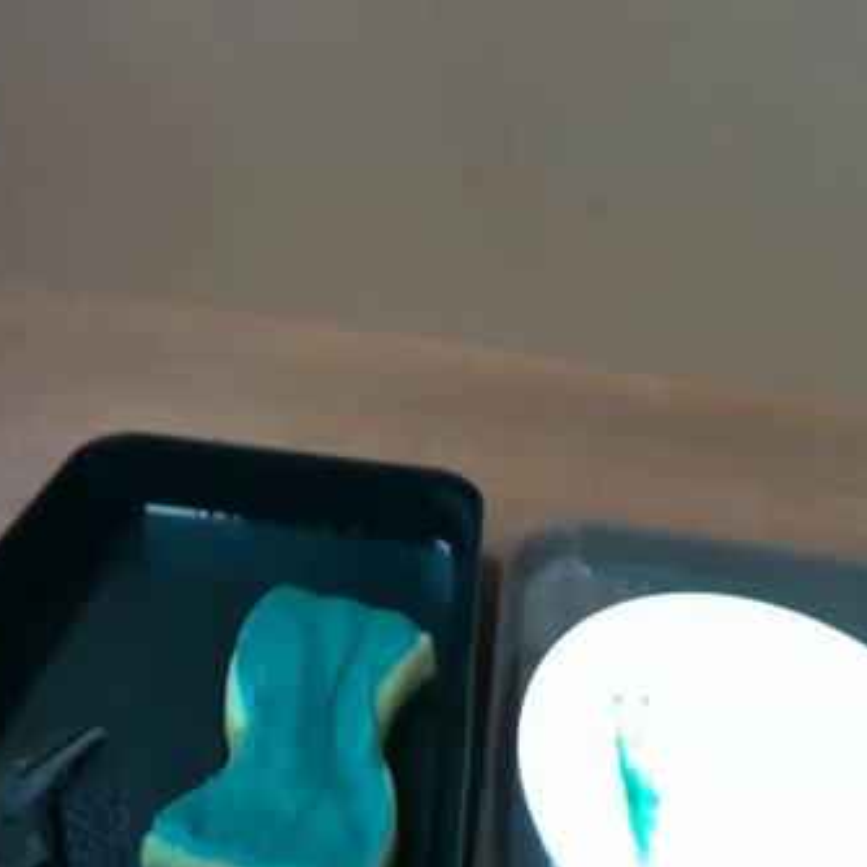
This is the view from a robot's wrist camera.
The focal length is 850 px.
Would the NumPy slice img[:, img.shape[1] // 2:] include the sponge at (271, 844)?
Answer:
no
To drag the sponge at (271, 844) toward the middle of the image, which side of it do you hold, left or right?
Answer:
right
